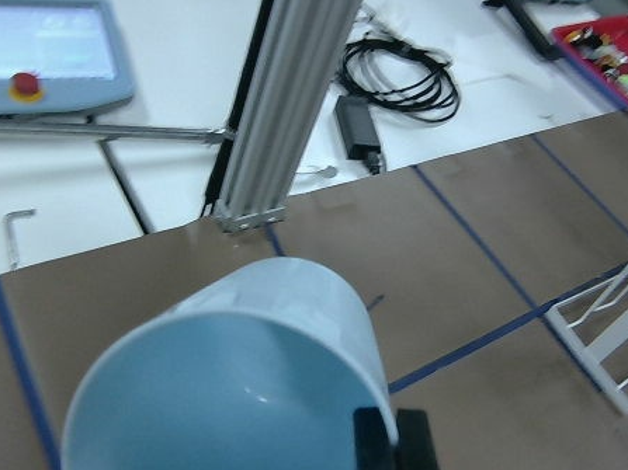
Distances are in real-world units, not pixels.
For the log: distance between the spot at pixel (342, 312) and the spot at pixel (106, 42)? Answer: About 78.1 cm
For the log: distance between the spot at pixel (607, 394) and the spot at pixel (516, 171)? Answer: About 32.3 cm
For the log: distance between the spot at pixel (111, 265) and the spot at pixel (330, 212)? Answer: About 23.9 cm
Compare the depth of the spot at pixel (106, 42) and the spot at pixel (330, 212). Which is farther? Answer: The spot at pixel (106, 42)
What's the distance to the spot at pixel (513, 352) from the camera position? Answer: About 66.6 cm
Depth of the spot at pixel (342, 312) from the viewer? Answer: About 18.1 cm
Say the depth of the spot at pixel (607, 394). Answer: About 66.5 cm
